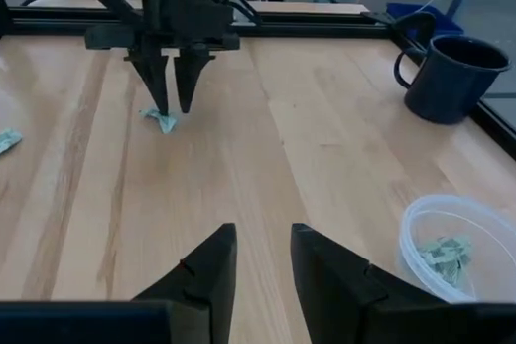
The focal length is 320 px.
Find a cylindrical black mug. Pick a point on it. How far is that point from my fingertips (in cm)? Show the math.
Where the fingertips would meet: at (262, 235), depth: about 10.9 cm
Cylindrical black mug: at (457, 70), depth: about 40.9 cm
Forward = object depth - fingertip depth = 40.9 - 10.9 = 30.0 cm
Right of the fingertips: about 28.2 cm
Down from the fingertips: about -16.1 cm
Distance = sqrt(forward^2 + right^2 + down^2) = sqrt(30.0^2 + 28.2^2 + (-16.1)^2) = 44.2 cm
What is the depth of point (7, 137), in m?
0.371
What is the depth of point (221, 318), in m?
0.071
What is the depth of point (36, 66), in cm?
48.8
